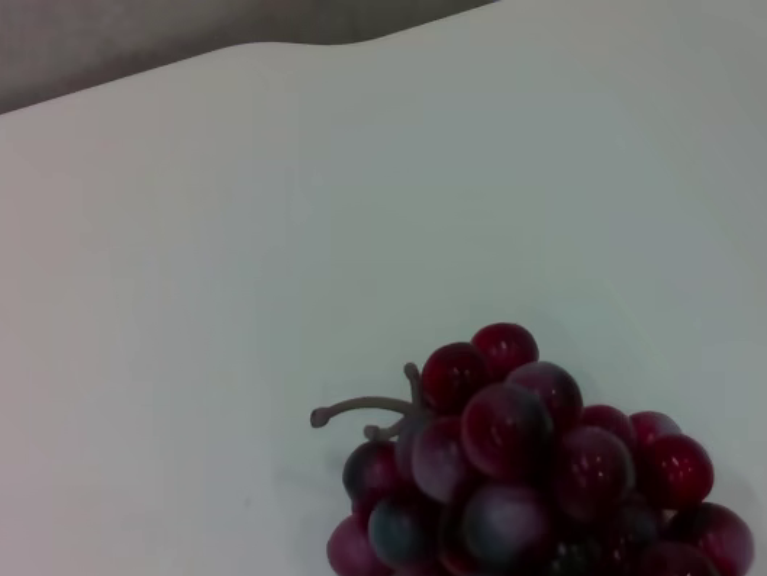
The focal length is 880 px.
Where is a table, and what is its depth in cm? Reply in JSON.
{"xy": [179, 261], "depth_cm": 30.0}
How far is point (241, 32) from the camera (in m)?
0.363
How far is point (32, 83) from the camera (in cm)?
35.4
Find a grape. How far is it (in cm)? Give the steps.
Location: (547, 531)
Edges: (466, 546), (542, 504)
Span in the image = √((542 - 466)² + (546 - 504)²) = 87 px
Physical span ≈ 1.9 cm
Distance from the camera = focal length × physical span / span in the image = 880 × 1.9 / 87 = 19.2 cm
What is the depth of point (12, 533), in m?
0.254
